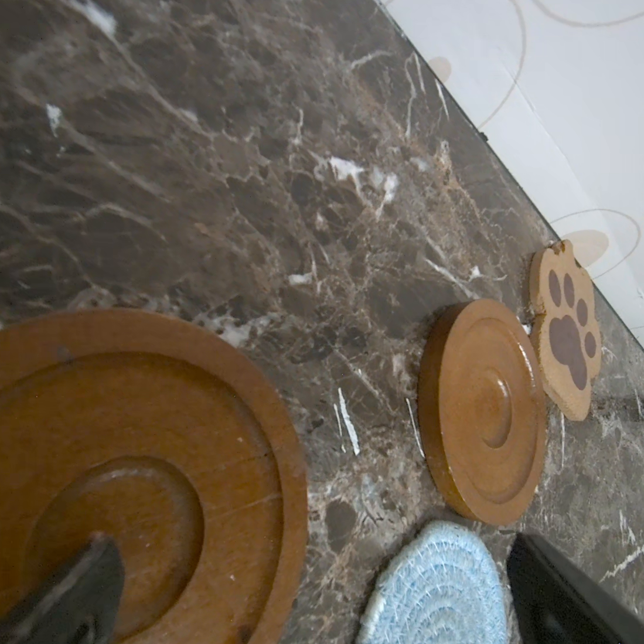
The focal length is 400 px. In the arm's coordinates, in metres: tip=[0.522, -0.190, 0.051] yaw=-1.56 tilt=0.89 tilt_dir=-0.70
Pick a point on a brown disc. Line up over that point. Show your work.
Brown disc: pixel (481, 401)
Spot straight below the gripper: (251, 535)
Gap right in the picture ≈ 0.137 m
Gap up in the picture ≈ 0.037 m
Picture right, in the arm's axes = (cos(yaw), sin(yaw)) = (cos(-1.56), sin(-1.56)) = (0.011, -1.000)
Picture up, in the arm's axes = (-sin(yaw), cos(yaw)) = (1.000, 0.011)
Move = gap right × picture right + gap up × picture up = 0.137 × (0.011, -1.000) + 0.037 × (1.000, 0.011) = (0.039, -0.137) m
Goal = tip + move = (0.522, -0.190) + (0.039, -0.137) = (0.561, -0.327) m
Length of the move = √(0.039² + (-0.137)²) = 0.142 m
Lined up already (within 0.02 m)? 0.142 ≥ 0.02, so no
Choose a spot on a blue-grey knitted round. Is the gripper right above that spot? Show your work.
Blue-grey knitted round: pixel (434, 621)
Spot straight below the gripper: (251, 535)
Gap right in the picture ≈ 0.090 m
Gap up in the picture ≈ -0.049 m
Picture right, in the arm's axes = (cos(yaw), sin(yaw)) = (cos(-1.56), sin(-1.56)) = (0.011, -1.000)
Picture up, in the arm's axes = (-sin(yaw), cos(yaw)) = (1.000, 0.011)
Move = gap right × picture right + gap up × picture up = 0.090 × (0.011, -1.000) + (-0.049) × (1.000, 0.011) = (-0.048, -0.091) m
Goal = tip + move = (0.522, -0.190) + (-0.048, -0.091) = (0.474, -0.281) m
Length of the move = √((-0.048)² + (-0.091)²) = 0.103 m
Lined up (within 0.02 m)? 0.103 ≥ 0.02, so no
